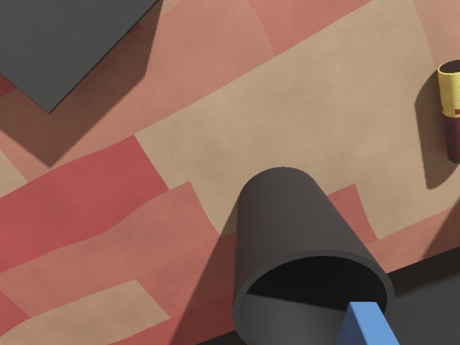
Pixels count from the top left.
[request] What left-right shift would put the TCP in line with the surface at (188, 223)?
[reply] 7 mm to the right
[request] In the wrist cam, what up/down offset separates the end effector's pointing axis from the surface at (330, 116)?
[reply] 2 mm up
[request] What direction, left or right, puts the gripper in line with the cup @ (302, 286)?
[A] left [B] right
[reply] B
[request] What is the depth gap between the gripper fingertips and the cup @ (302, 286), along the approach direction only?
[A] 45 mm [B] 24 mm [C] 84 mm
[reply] C
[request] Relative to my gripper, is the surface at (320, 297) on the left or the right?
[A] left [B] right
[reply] B
